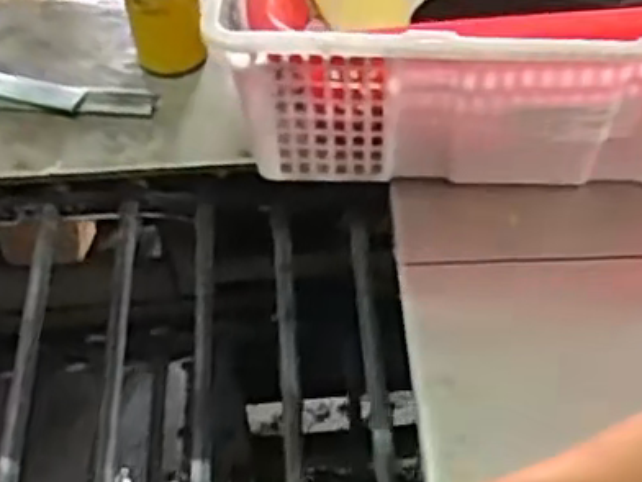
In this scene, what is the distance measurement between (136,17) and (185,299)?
12.90 inches

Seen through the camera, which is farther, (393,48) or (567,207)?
(567,207)

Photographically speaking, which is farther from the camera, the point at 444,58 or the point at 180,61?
the point at 180,61

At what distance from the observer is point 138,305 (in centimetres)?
102.9

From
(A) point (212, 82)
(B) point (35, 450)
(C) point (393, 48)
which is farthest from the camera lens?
(B) point (35, 450)

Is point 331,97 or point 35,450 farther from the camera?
point 35,450

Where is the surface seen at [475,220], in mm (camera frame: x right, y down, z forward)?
(126, -17, 768)

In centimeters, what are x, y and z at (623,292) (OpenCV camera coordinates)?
(24.1, 4.2, 74.4)

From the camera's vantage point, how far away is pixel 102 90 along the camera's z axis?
0.860m

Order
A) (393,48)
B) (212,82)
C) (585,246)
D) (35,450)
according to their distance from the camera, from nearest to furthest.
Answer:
(393,48), (585,246), (212,82), (35,450)

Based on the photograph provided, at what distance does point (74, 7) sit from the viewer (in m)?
0.940

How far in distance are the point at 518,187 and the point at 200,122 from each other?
0.921 ft

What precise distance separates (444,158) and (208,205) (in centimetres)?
22.6

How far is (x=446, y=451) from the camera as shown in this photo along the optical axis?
31.04 inches

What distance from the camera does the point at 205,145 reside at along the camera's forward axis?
82.4 cm

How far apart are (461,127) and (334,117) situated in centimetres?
9.8

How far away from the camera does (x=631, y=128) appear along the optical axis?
0.717m

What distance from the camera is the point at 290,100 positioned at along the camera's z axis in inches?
28.07

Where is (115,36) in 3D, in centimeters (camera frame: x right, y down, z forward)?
(-19.5, -19.4, 91.9)

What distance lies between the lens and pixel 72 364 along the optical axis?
1.045m

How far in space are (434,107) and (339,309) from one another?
1.356 ft

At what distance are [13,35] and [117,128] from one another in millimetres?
169

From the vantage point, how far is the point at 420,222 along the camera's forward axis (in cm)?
76.6
